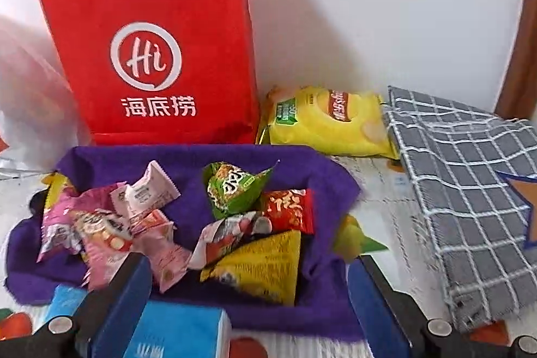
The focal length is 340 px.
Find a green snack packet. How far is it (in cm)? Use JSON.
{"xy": [232, 188], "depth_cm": 30.1}
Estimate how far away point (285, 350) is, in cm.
26.0
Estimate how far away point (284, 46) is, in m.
0.453
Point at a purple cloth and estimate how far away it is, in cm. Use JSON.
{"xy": [323, 311], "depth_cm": 25.1}
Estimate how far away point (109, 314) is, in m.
0.073
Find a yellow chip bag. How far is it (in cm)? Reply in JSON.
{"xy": [263, 269], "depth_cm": 27.3}
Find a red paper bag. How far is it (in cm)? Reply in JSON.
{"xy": [150, 29], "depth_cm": 31.1}
